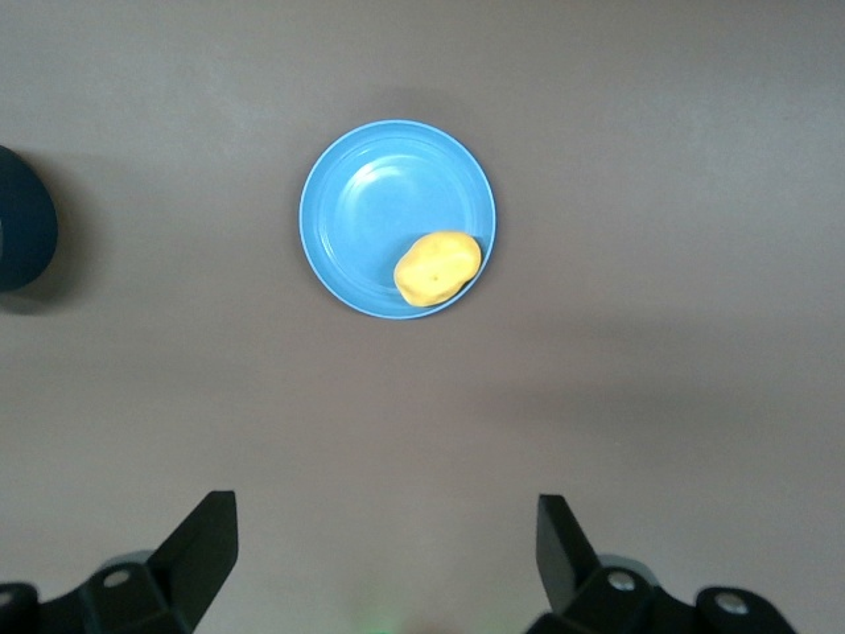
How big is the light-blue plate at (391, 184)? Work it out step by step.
Actual span ≈ 20.1 cm
Edges: (398, 120), (398, 318)
Apparent span = 318 − 120 = 198 px
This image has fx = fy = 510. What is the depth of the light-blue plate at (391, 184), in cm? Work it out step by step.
Depth = focal length × actual span / apparent span = 510 × 20.1 / 198 = 51.8 cm
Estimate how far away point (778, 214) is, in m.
0.537
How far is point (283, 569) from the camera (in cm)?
64.1
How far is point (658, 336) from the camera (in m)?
0.568
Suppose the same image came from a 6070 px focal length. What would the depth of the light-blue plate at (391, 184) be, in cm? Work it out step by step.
Depth = focal length × actual span / apparent span = 6070 × 20.1 / 198 = 616.2 cm
